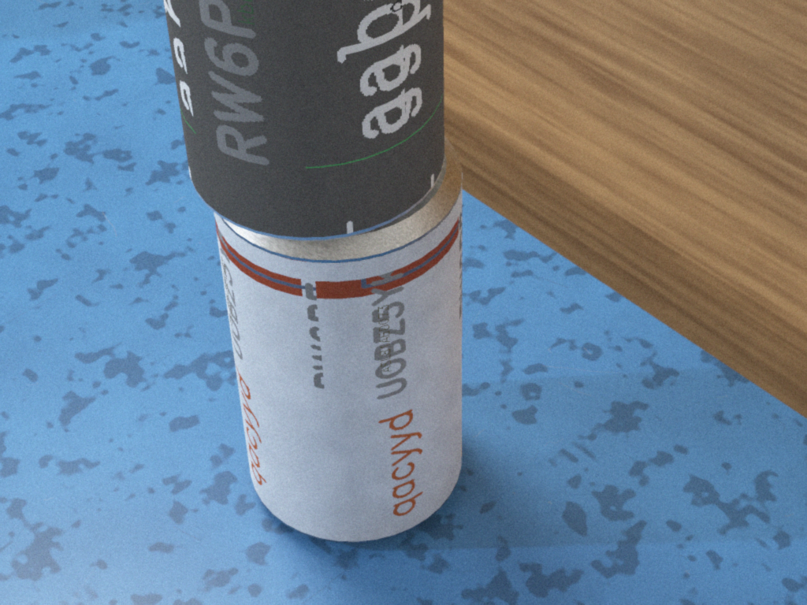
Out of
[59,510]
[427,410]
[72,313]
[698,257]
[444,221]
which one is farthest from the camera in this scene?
[698,257]

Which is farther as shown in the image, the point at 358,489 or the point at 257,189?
the point at 358,489

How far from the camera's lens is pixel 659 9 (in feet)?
1.810

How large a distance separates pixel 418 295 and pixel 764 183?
19.1 cm

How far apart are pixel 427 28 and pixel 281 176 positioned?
0.159ft

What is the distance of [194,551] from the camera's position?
0.478 meters

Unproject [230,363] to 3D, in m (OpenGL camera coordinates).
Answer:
(-0.058, -0.021, -0.534)

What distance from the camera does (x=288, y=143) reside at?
36.7 centimetres

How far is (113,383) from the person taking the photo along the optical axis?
1.735 ft

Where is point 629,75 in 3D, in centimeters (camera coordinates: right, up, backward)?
(8.2, 8.3, -58.1)

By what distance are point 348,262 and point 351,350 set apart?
0.031 meters

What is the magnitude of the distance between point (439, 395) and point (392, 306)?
0.047m

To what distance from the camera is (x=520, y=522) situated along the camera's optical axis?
483 mm

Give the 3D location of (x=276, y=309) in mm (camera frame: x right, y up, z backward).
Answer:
(-33, -2, -412)

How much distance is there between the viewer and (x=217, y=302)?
0.555m

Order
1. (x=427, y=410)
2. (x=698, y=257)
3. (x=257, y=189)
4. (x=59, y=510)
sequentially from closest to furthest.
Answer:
(x=257, y=189)
(x=427, y=410)
(x=59, y=510)
(x=698, y=257)

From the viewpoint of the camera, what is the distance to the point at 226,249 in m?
0.414

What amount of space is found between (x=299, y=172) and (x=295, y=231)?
1.9cm

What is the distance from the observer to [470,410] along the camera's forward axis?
51.6 cm

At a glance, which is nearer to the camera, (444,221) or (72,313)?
(444,221)

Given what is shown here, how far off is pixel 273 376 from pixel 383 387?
0.030 meters

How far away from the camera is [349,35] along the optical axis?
349mm

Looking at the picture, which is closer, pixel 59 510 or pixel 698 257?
pixel 59 510
